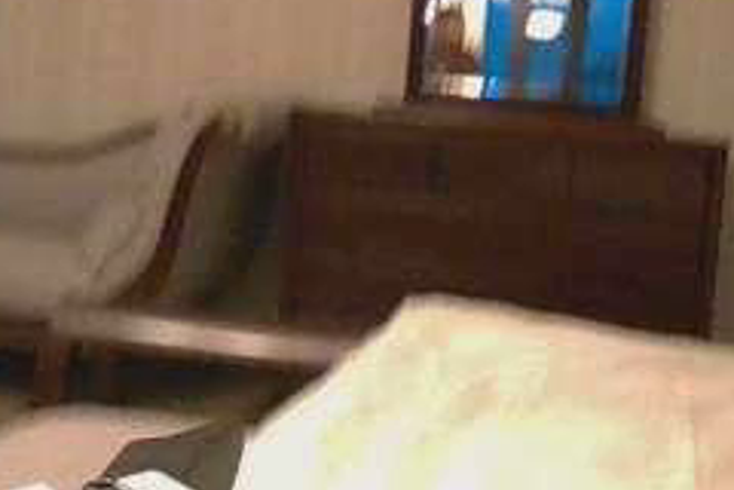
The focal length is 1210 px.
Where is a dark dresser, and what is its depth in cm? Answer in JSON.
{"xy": [588, 218], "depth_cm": 305.9}
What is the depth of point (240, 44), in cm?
360.8
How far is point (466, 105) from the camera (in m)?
3.510
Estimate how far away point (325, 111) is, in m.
3.133
